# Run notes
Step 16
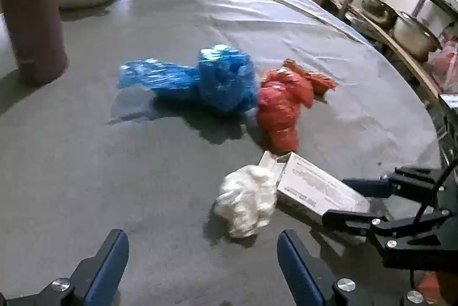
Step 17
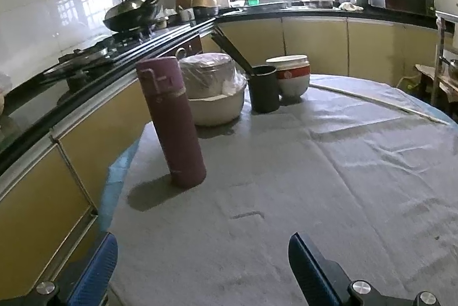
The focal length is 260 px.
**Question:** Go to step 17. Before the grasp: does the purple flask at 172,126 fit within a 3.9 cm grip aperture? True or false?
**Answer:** False

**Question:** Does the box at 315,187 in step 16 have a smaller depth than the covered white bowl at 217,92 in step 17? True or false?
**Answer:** True

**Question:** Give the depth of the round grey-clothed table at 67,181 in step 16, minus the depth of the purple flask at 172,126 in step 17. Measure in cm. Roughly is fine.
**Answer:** -19 cm

